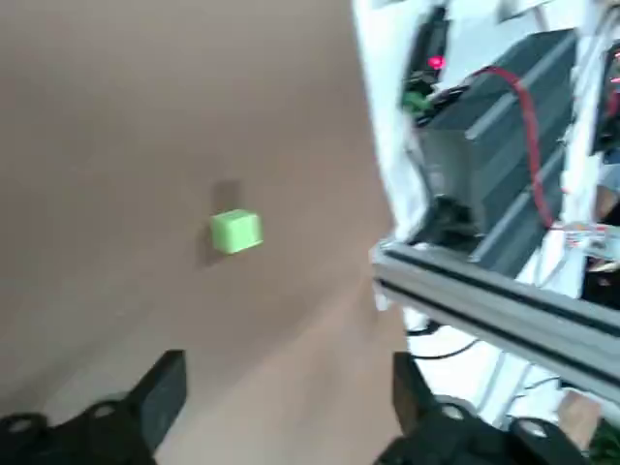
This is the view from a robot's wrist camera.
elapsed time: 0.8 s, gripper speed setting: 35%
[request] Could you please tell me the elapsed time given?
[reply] 0.8 s
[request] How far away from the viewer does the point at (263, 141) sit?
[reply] Roughly 24.9cm
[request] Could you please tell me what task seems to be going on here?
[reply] The gripper seems to be approaching a small green cube, probably to pick it up.
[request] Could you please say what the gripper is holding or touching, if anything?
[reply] The gripper does not appear to be holding or touching anything.
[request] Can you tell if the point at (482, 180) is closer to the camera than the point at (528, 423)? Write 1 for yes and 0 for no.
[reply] 0
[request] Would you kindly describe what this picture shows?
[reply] A small light green cube sits on a plain brown surface between two black gripper fingers, with a metal rail, a grey metal-cased device and cables on the right.
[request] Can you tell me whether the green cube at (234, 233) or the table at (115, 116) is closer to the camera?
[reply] The table
